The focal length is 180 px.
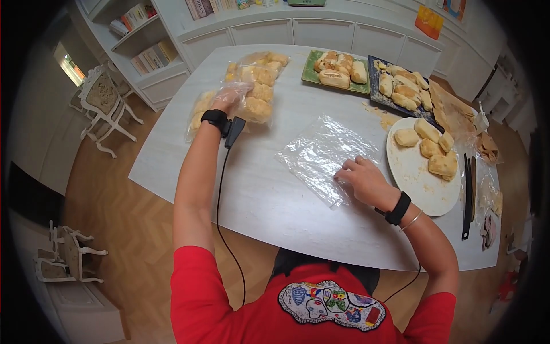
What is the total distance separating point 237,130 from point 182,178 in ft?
0.536

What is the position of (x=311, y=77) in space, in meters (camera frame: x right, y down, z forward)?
(0.122, -0.329, 0.528)

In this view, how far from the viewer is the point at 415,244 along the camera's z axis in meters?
0.220

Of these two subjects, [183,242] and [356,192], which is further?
[356,192]

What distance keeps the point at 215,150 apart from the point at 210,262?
0.670ft

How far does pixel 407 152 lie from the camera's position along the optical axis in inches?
15.43

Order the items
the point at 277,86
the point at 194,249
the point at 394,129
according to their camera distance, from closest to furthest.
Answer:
the point at 194,249
the point at 394,129
the point at 277,86

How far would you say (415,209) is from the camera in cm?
23.4

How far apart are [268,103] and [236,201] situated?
0.833 ft

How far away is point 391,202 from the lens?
25.7cm

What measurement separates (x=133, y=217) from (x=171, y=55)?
1712mm

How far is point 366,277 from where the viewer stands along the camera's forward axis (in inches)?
18.17

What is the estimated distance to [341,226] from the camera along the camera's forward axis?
0.361m

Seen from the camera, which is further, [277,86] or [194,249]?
[277,86]

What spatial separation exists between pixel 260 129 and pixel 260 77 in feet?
0.471

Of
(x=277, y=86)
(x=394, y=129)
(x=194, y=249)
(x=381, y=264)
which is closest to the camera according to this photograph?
(x=194, y=249)

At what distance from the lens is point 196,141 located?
29.6cm

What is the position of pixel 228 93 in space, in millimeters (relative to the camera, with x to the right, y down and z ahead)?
(-99, -169, 336)

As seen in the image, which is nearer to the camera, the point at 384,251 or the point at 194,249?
the point at 194,249

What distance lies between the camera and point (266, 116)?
0.409m

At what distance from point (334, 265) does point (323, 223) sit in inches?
7.42

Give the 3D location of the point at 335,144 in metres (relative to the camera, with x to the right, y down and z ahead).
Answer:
(0.157, -0.075, 0.435)

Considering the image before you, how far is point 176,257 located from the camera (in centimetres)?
20.0
